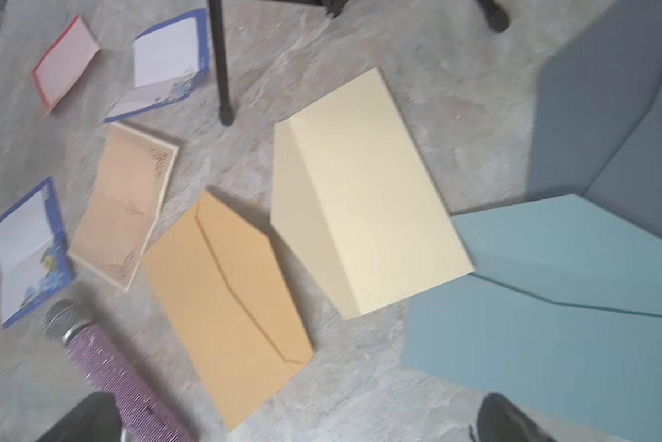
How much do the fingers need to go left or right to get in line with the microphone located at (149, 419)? 15.3 cm to the left
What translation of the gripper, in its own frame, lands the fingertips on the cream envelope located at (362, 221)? 7.0 cm to the right; 10.7 cm down; 27.3 cm forward
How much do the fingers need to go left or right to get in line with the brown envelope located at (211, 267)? 9.8 cm to the left
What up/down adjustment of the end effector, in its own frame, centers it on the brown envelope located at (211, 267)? 17.8 cm down
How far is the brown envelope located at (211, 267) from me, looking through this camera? ~43.9 cm
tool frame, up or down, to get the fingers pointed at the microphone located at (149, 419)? down
